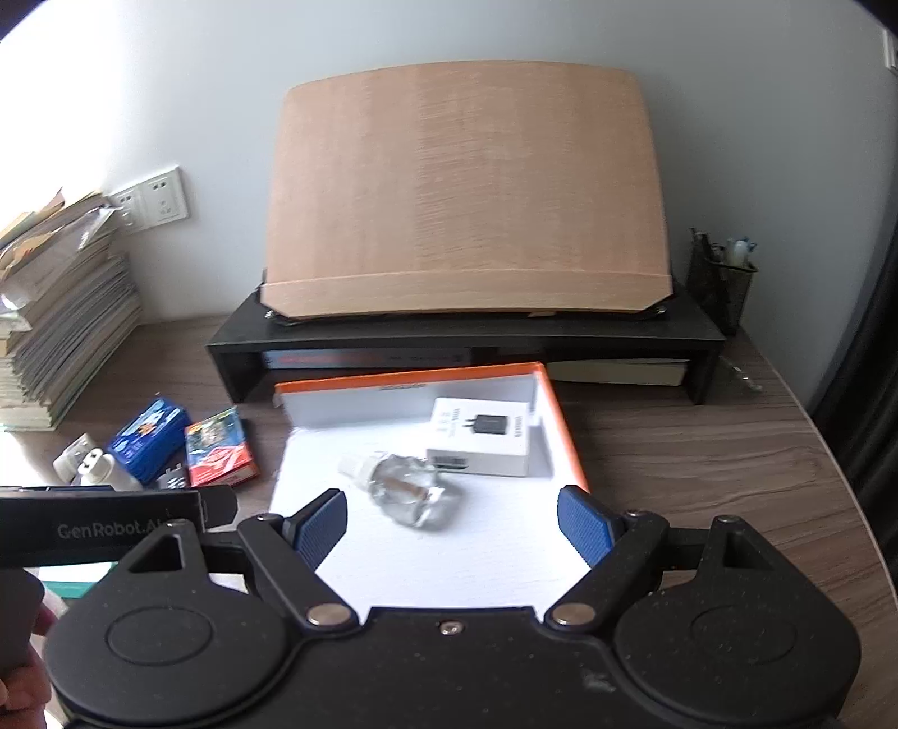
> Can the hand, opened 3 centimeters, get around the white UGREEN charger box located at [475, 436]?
No.
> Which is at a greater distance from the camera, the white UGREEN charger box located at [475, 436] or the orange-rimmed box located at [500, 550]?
The white UGREEN charger box.
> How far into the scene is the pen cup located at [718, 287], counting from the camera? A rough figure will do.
Approx. 42 centimeters.
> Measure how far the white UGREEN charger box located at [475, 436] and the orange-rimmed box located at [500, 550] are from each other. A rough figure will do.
Approx. 9 centimeters.
